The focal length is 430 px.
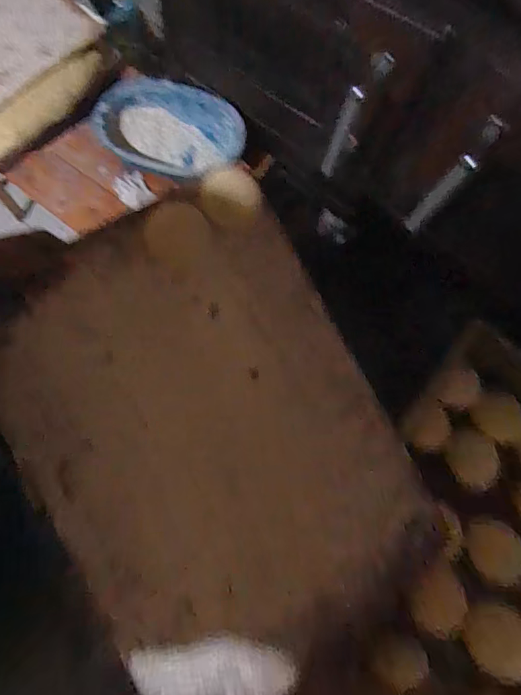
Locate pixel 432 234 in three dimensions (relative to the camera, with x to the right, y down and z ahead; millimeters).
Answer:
(341, -243, 887)

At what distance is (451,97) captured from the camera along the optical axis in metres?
0.689

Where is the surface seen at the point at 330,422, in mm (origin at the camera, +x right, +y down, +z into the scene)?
(85, 85, 610)

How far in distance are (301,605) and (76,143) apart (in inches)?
37.98

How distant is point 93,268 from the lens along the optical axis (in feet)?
1.659

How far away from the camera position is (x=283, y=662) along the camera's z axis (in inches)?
23.64

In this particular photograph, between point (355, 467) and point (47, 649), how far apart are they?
0.513 m

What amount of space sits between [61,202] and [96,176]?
10.7 centimetres

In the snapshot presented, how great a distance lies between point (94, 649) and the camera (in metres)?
0.702

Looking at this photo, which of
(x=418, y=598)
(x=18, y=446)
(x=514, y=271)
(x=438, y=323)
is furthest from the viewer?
(x=438, y=323)

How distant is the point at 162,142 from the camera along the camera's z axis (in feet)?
3.203

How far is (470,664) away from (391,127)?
2.682ft

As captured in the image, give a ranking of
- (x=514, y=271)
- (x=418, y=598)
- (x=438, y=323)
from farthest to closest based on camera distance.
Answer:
(x=438, y=323) > (x=514, y=271) > (x=418, y=598)

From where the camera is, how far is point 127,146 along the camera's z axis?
912mm

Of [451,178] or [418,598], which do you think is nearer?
[451,178]

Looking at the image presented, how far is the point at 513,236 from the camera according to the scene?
0.819 metres

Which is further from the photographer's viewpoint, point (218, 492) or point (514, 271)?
point (514, 271)

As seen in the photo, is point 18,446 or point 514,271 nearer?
point 18,446

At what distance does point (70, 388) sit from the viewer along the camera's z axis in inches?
20.28

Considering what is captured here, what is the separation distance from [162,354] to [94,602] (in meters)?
0.275

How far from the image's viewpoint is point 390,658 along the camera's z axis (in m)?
0.691

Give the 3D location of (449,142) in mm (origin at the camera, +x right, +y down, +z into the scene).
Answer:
(338, -382, 768)

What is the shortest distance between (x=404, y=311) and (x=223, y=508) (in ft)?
1.994
